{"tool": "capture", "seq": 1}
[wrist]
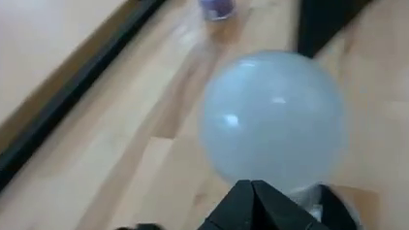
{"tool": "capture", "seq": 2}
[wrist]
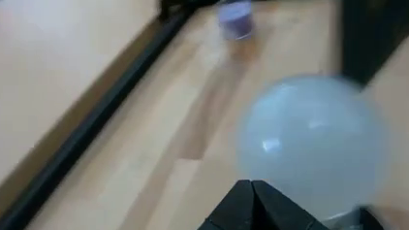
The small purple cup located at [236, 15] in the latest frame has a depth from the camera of 44.1 cm.
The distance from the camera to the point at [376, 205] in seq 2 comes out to 22.0 cm.
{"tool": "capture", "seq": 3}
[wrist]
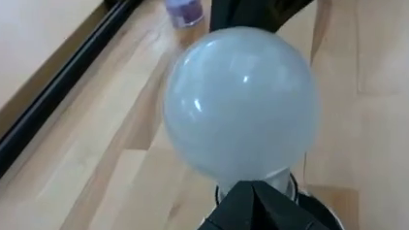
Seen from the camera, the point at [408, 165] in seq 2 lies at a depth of 23.6 cm.
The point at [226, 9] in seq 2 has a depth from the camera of 45.3 cm.
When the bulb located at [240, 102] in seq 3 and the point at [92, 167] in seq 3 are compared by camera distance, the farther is the point at [92, 167] in seq 3.
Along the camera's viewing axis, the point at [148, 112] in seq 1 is 34.6 cm out.
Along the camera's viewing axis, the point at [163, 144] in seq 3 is 29.9 cm out.
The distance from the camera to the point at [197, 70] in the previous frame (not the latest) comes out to 42.7 cm.
